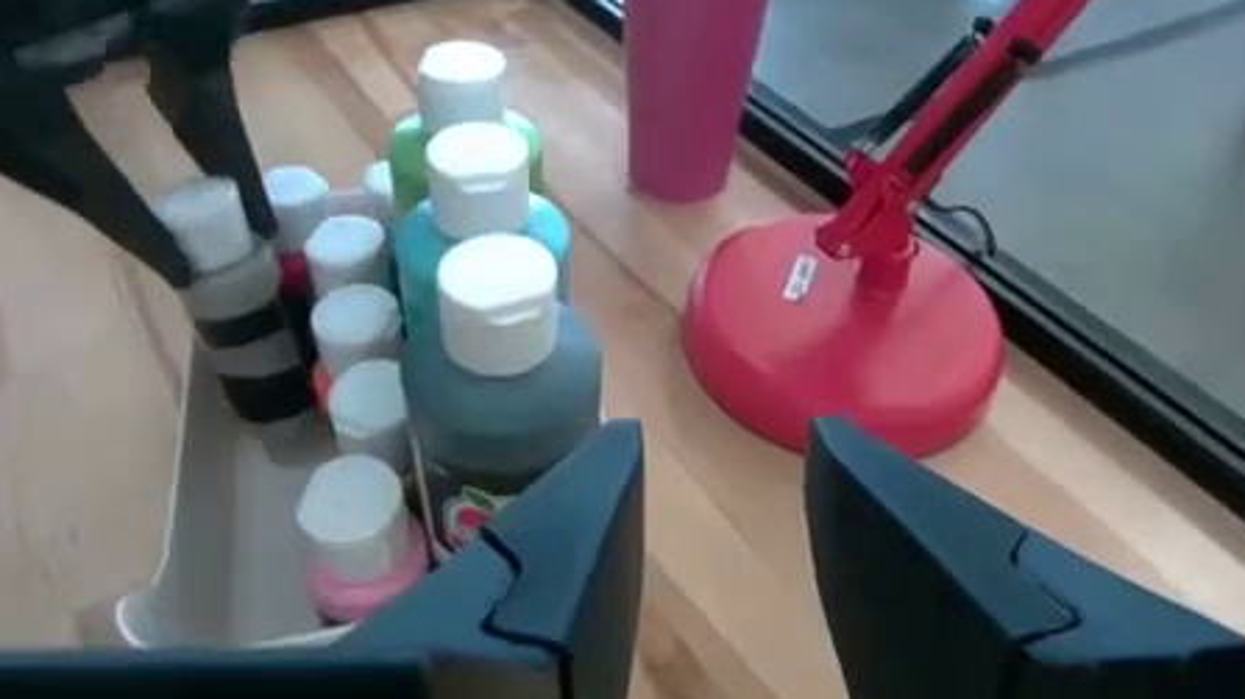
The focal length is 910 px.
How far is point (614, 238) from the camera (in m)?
0.489
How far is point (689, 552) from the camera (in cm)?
34.6
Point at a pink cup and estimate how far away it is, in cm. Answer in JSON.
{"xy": [692, 51], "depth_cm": 45.5}
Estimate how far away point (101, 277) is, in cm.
43.8
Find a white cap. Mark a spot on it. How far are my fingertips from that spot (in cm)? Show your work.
Where the fingertips would meet: pixel (746, 462), depth ≈ 10.9 cm
White cap: pixel (213, 232), depth ≈ 28.9 cm
Forward = object depth - fingertip depth = 28.9 - 10.9 = 18.0 cm
Right of the fingertips ≈ -15.3 cm
Down from the fingertips ≈ -4.3 cm
Straight-line distance = √(forward² + right² + down²) = √(18.0² + (-15.3)² + (-4.3)²) = 24.0 cm
